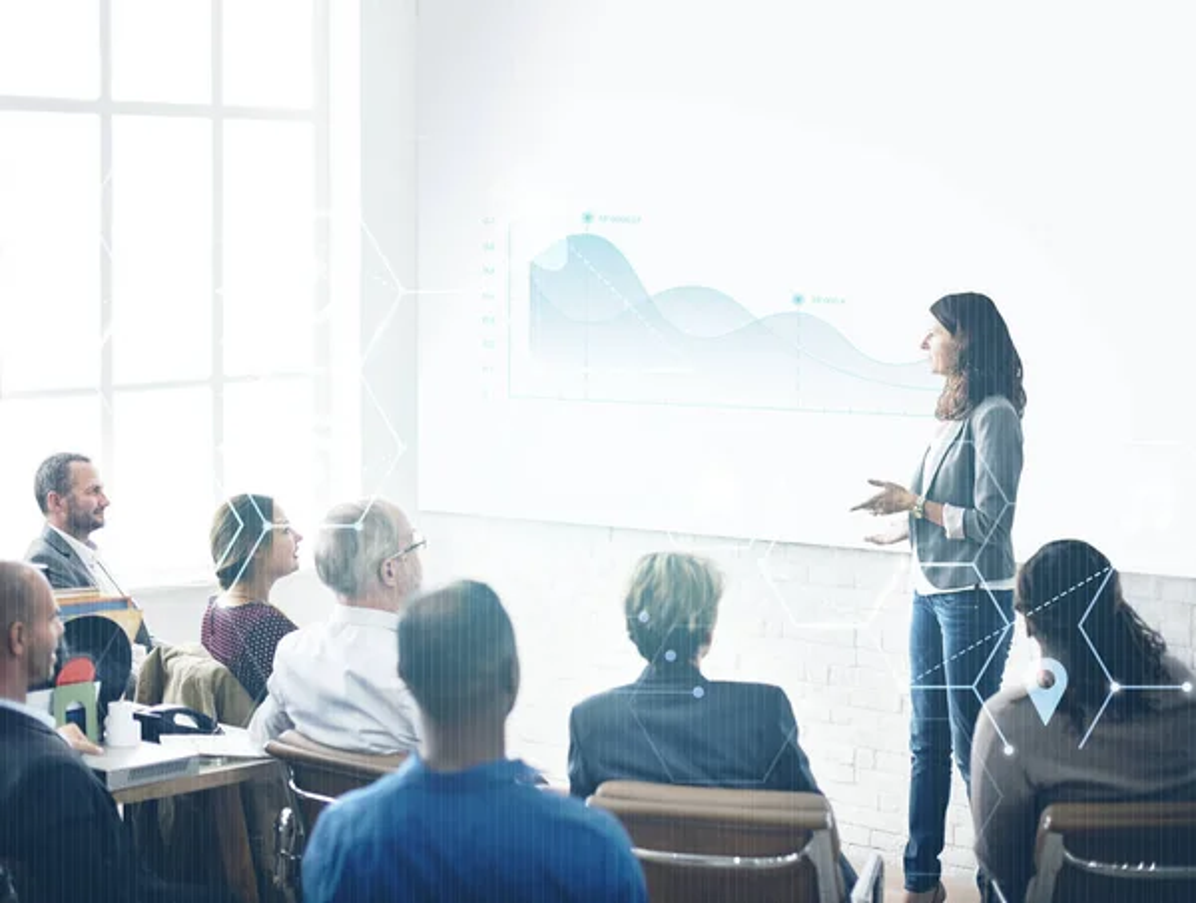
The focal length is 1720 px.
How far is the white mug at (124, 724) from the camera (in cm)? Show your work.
Edge pixels: (122, 700), (122, 748)
True size ~ 8.9 cm
Size in the image = 748 - 700 = 48 px
Depth = focal length * true size / size in the image = 1720 * 8.9 / 48 = 318.9 cm
